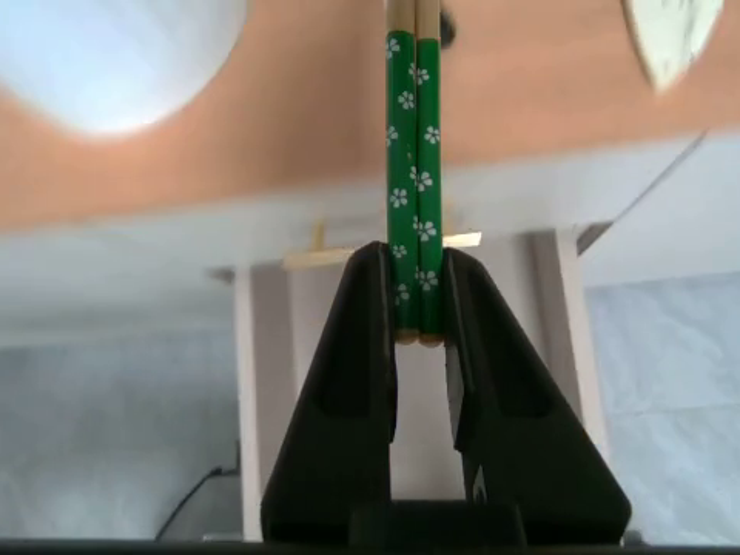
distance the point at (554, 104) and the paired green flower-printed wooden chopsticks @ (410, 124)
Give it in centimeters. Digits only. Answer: 13.9
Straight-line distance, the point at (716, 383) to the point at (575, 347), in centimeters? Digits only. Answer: 63.2
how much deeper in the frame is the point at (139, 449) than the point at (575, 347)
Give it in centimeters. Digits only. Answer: 55.6
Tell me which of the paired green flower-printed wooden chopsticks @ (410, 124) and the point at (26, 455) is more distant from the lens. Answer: point at (26, 455)
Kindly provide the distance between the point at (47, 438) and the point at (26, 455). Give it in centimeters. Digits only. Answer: 6.3
